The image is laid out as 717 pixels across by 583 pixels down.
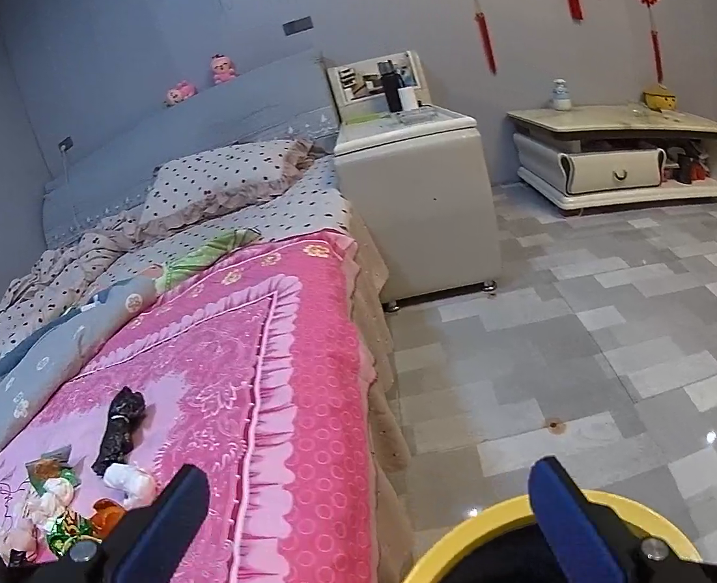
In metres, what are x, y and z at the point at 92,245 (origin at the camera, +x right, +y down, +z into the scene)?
(-1.234, -0.264, 1.570)

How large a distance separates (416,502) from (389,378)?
29.7cm

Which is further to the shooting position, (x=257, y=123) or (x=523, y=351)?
(x=257, y=123)

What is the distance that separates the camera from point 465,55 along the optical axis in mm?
1942

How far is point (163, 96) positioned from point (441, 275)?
1.987m

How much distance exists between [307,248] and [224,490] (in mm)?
501

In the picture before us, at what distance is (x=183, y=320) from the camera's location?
26.50 inches

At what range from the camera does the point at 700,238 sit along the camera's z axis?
131.1 cm

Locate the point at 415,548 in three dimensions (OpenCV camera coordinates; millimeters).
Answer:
(113, 505, 672)

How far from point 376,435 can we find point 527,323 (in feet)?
2.531

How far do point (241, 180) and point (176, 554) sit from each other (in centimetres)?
161.9

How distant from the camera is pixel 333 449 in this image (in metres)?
0.355

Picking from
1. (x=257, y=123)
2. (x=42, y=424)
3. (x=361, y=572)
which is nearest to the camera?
(x=361, y=572)

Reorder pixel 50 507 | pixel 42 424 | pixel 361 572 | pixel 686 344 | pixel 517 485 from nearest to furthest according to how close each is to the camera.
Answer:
pixel 361 572 < pixel 50 507 < pixel 42 424 < pixel 517 485 < pixel 686 344

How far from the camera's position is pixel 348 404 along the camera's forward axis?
417 millimetres

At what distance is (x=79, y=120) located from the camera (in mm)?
2026

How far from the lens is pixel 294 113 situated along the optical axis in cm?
181.9

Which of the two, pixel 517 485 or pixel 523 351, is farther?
pixel 523 351

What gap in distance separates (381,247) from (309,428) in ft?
3.142

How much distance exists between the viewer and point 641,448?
0.684 m

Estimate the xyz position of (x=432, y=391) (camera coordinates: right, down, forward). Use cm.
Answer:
(19.9, 26.6, 103.5)

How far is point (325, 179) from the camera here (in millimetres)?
1403

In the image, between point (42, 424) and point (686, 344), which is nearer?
point (42, 424)
